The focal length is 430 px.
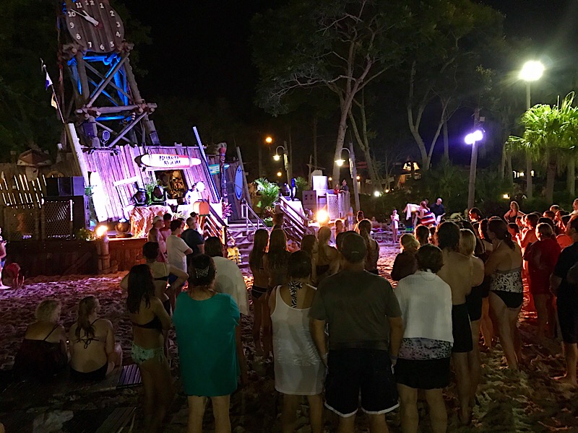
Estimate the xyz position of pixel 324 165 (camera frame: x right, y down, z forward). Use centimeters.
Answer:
(335, -487, 4134)

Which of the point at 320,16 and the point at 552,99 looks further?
the point at 552,99

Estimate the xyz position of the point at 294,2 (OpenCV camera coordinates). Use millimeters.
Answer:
(307, -12150, 24531)

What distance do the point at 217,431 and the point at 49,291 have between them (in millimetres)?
8667

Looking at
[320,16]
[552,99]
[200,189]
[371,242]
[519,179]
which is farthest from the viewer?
[519,179]

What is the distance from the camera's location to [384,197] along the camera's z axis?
2975cm

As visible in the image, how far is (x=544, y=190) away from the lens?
21125 millimetres

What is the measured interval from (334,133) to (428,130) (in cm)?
870

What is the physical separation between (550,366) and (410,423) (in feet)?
9.30

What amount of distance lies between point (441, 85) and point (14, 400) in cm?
2934

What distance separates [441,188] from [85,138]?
20.3m

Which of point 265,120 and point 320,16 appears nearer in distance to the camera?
point 320,16

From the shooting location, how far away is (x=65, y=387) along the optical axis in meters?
4.10

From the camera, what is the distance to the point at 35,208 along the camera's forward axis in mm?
13008

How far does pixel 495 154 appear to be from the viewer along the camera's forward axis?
33906 millimetres

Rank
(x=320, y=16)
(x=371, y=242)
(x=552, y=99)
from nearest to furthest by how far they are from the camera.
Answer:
(x=371, y=242), (x=320, y=16), (x=552, y=99)

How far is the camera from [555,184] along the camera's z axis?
92.4 ft

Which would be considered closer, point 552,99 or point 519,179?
point 552,99

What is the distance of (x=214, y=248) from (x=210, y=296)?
1676 millimetres

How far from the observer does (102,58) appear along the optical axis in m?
18.6

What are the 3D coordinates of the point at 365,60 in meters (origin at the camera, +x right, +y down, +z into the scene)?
(4.69, -9.59, 26.64)

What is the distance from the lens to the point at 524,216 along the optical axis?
32.2 ft

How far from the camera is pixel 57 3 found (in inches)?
696
